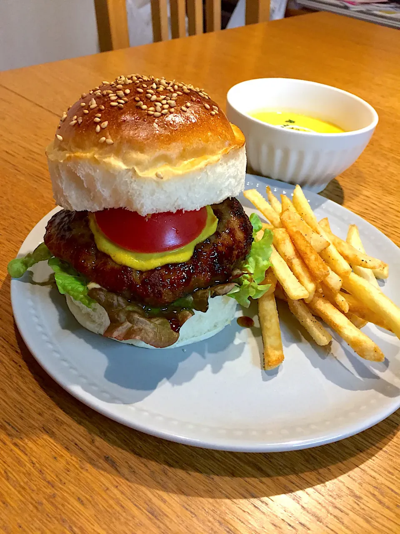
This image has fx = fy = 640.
Query: width of the hamburger? [cm] Return JSON.
Result: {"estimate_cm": 11.9}
Query: Of the bottom bun located at <186, 333> and the white bowl located at <296, 144>, which lies nearer to the camera? Return JSON.
Result: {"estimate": "bottom bun"}
Query: Would the white bowl located at <296, 144> go between two walls 20cm apart? Return JSON.
Result: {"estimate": true}
Query: How long would the beef patty be if I held it up to a ruler? [cm] Return JSON.
Result: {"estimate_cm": 9.8}
Query: How long is the sesame seed bun located at <145, 149>? [cm] Return JSON.
Result: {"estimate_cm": 9.5}
